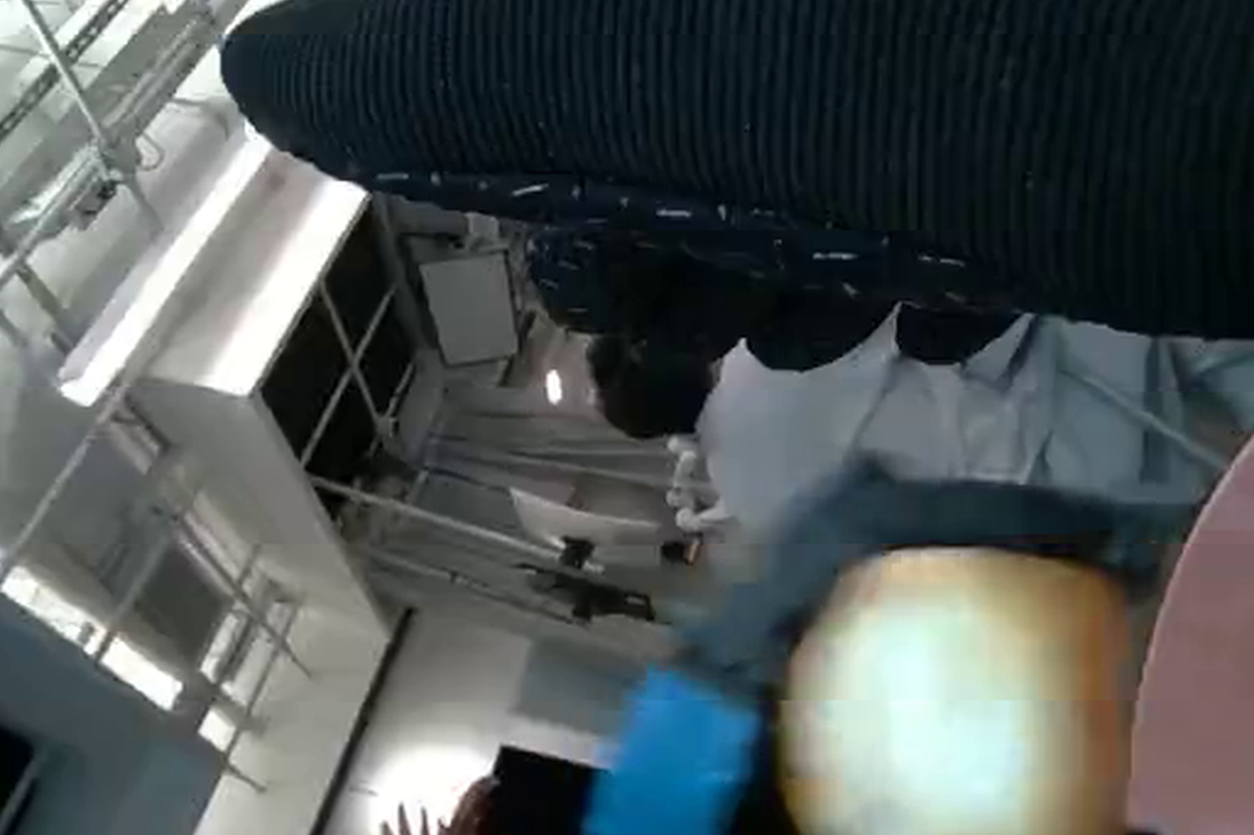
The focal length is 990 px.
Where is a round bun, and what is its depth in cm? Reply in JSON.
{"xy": [956, 708], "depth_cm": 13.8}
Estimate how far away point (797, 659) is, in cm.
15.9
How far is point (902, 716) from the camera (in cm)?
14.1
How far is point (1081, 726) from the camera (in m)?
0.136
